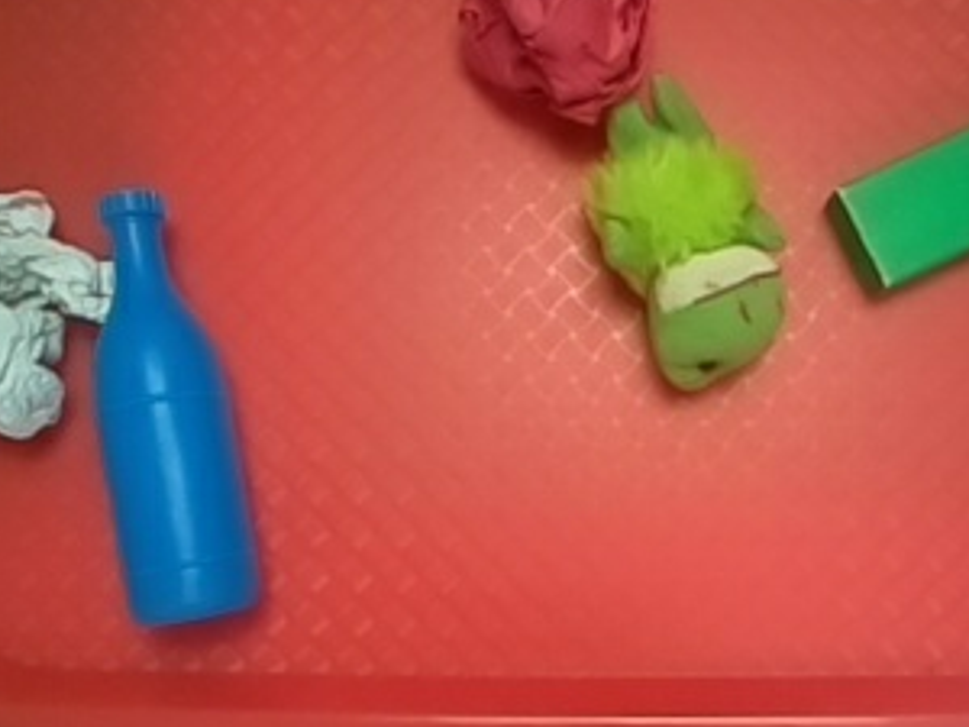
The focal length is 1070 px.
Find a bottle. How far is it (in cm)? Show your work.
Location: (166, 418)
Endpoints: (126, 193), (198, 617)
Apparent span = √((198 - 126)² + (617 - 193)²) = 430 px
Actual span ≈ 10.7 cm
Depth = focal length × actual span / apparent span = 1070 × 10.7 / 430 = 26.6 cm
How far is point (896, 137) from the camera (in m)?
0.29
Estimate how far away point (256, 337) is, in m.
0.29
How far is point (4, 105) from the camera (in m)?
0.29
